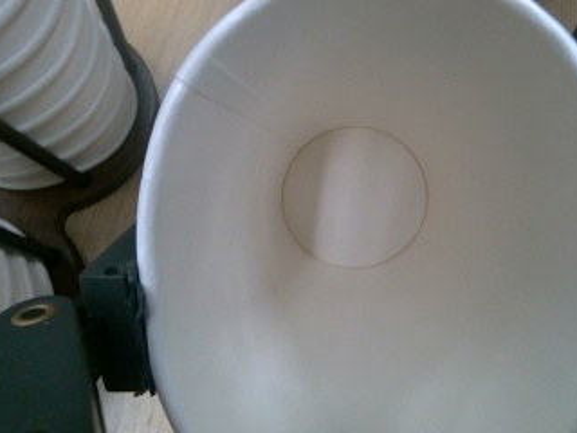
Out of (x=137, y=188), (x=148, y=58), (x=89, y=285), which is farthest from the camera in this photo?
(x=148, y=58)

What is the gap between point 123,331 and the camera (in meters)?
0.063

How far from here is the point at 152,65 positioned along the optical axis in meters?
0.220

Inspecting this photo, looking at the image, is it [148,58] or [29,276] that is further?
[148,58]

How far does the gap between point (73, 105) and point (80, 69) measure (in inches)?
0.56

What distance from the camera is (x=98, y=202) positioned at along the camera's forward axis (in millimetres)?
197

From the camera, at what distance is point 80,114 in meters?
0.161

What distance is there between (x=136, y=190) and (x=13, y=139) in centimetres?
6.4

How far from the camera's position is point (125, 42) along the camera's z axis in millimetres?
189

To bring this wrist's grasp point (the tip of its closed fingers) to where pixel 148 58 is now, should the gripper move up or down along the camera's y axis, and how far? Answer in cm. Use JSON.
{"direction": "up", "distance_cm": 9.6}

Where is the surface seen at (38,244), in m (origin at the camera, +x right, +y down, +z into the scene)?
(-0.103, 0.012, 0.166)

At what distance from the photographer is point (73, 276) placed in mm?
176

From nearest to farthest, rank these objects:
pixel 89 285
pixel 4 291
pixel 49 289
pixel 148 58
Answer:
pixel 89 285, pixel 4 291, pixel 49 289, pixel 148 58

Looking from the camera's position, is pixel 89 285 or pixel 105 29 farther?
pixel 105 29

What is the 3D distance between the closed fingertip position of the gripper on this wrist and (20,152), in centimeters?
12.1

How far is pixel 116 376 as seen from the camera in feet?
0.209

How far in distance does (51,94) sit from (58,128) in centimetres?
1.6

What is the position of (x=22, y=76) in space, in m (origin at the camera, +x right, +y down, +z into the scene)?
(-0.086, -0.045, 0.130)

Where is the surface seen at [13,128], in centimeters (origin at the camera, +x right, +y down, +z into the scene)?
(-9.4, -3.0, 13.8)

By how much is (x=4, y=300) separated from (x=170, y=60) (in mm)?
146

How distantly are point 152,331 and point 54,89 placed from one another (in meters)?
0.120

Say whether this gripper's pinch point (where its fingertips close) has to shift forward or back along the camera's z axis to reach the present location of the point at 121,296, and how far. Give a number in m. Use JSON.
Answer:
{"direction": "back", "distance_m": 0.051}

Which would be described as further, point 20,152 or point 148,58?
point 148,58

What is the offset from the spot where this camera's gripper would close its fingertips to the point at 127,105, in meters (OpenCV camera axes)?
(-0.091, -0.060, 0.075)

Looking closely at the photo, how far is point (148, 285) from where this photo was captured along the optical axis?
6.5cm

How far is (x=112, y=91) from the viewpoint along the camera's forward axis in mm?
174

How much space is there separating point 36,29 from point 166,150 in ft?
0.321
